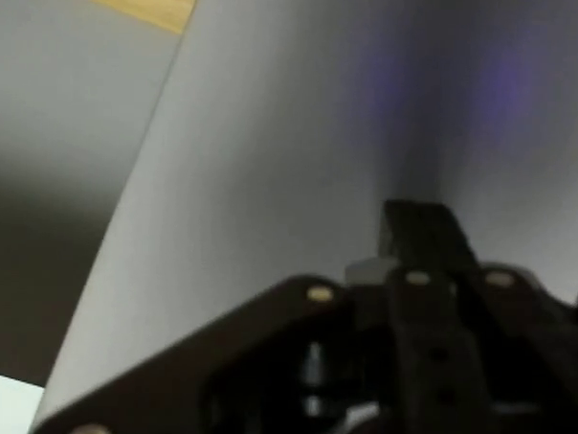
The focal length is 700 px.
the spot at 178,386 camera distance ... 9.7 cm
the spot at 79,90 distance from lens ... 109.2 cm
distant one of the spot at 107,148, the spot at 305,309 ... The spot at 107,148
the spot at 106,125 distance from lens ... 108.7 cm
